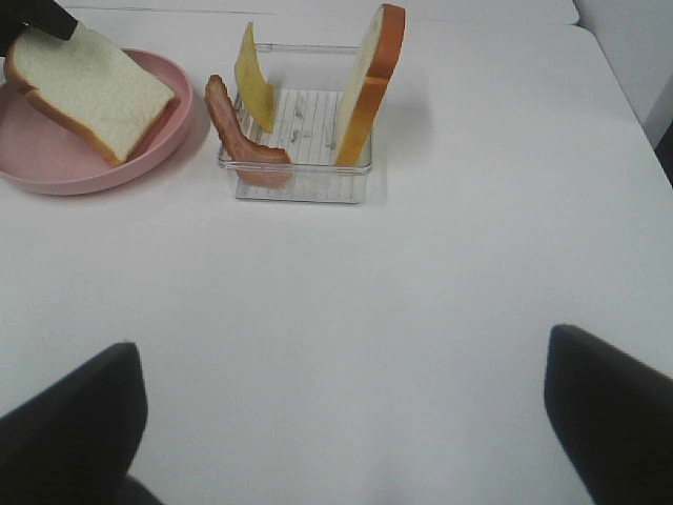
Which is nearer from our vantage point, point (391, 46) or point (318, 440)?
point (318, 440)

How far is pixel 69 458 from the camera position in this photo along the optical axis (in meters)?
0.087

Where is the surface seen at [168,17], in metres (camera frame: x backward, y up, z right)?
(-0.688, 0.281, -0.218)

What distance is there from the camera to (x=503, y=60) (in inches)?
24.78

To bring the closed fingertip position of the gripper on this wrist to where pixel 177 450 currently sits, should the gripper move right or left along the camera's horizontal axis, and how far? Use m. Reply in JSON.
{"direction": "left", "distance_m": 0.102}

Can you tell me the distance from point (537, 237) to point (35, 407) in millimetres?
431

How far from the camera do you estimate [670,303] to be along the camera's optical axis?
41.3cm

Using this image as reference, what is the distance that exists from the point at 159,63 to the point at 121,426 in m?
0.540

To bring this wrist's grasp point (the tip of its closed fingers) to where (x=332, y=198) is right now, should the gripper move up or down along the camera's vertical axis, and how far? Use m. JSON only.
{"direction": "up", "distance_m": 0.063}

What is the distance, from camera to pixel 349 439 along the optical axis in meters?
0.344

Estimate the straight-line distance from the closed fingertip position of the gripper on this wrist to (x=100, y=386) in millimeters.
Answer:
49

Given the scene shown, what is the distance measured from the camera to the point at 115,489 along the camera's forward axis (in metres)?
0.103

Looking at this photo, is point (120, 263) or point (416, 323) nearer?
point (416, 323)

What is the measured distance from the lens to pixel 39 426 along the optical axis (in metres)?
0.081

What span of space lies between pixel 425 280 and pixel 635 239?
0.622ft

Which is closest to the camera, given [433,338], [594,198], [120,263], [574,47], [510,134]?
[433,338]

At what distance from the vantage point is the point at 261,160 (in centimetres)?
46.2

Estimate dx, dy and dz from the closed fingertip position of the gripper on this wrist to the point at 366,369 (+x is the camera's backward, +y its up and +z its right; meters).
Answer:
(-0.255, -0.066, 0.021)

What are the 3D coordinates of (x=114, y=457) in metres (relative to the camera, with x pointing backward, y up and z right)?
(-0.102, -0.043, -0.043)

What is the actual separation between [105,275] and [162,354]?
3.63 inches

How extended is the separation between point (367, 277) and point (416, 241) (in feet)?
0.190

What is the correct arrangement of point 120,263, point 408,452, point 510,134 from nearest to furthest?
point 408,452 < point 120,263 < point 510,134

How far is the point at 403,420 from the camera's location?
0.352 metres

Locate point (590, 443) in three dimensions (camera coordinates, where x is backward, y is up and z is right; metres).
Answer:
(-0.102, -0.040, 0.049)

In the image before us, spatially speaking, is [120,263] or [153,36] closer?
[120,263]

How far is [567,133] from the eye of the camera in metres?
0.544

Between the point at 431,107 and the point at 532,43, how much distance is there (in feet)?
0.617
